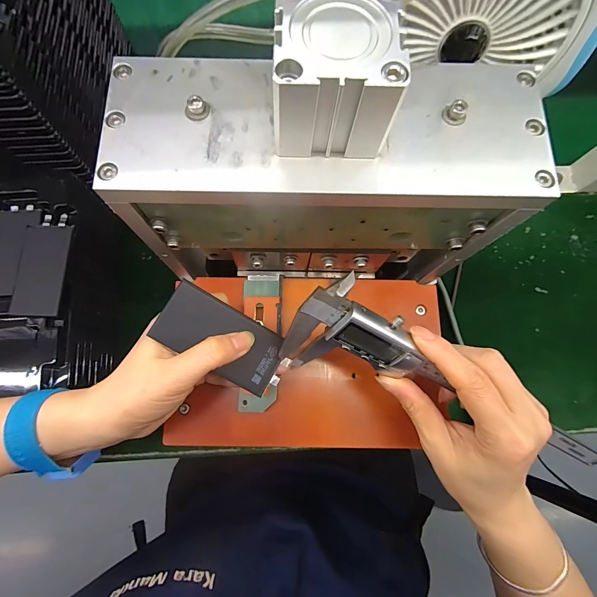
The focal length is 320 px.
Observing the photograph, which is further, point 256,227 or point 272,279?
point 272,279

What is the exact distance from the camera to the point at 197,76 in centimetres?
17.1

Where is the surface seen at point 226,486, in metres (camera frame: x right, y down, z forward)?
(-0.105, 0.271, 0.450)

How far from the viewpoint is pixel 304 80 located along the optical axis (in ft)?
0.405

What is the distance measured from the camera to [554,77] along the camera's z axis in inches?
13.47

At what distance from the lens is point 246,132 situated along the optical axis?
16.4cm

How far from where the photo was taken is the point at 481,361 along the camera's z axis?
0.195 metres

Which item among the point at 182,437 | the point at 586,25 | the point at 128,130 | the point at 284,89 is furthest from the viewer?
the point at 586,25

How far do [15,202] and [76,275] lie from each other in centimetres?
9.6

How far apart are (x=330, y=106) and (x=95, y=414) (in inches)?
8.29

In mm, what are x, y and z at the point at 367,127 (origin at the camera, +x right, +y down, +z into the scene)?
(30, -75, 145)

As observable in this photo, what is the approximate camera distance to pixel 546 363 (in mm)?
394

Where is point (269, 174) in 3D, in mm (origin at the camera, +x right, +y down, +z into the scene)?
(-15, -60, 160)

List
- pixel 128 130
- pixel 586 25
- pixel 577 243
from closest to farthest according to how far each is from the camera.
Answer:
pixel 128 130, pixel 586 25, pixel 577 243

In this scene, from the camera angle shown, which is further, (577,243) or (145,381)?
(577,243)

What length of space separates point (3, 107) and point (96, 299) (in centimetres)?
18.6

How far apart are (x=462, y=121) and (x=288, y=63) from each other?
0.327ft

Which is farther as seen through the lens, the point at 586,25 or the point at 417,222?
the point at 586,25

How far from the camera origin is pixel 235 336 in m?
0.211

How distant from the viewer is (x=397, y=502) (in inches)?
17.34

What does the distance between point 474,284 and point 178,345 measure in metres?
0.373

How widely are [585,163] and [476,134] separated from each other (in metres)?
0.384

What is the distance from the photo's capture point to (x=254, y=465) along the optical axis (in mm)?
467
